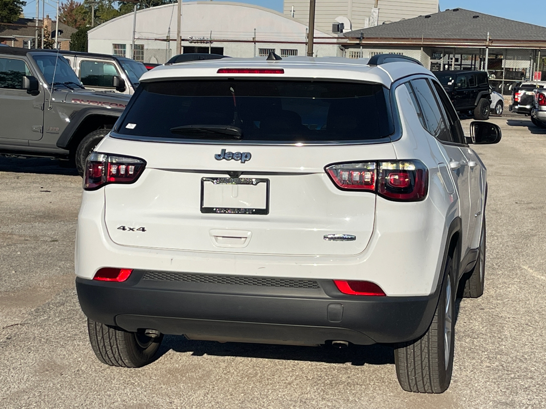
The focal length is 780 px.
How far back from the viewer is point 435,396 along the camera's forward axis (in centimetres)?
416

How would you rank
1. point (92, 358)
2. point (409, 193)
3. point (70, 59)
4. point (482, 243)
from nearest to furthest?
1. point (409, 193)
2. point (92, 358)
3. point (482, 243)
4. point (70, 59)

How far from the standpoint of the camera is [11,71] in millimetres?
12594

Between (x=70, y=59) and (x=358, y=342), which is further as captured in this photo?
(x=70, y=59)

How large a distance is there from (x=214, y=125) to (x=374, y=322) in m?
1.20

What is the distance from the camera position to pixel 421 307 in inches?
144

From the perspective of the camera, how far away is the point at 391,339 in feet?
12.0

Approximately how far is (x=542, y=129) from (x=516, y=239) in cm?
2017

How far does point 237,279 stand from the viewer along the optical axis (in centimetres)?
363

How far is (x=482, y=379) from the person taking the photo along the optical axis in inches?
176

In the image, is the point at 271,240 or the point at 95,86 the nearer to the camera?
the point at 271,240

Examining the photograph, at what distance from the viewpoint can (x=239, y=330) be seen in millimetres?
3703

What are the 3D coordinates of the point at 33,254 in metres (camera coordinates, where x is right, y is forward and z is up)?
(-2.31, 7.55, -0.48)

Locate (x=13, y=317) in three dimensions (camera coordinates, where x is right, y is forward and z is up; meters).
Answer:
(-1.83, 5.54, -0.80)

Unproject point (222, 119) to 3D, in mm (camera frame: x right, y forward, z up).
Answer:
(-248, 3822, 417)

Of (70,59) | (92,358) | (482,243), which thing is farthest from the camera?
(70,59)

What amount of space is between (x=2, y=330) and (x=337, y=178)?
2874mm

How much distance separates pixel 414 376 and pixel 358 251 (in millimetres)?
914

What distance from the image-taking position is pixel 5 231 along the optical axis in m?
8.62

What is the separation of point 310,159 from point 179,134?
2.23 ft

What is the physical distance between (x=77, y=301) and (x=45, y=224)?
3394 mm

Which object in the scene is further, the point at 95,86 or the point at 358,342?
the point at 95,86

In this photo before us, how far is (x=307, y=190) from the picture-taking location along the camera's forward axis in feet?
11.7
